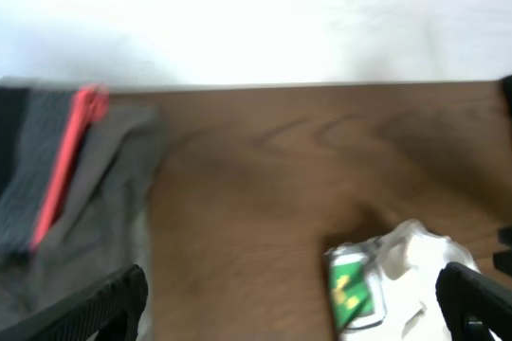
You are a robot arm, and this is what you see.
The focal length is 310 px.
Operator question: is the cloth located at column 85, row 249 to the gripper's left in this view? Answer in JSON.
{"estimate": true}

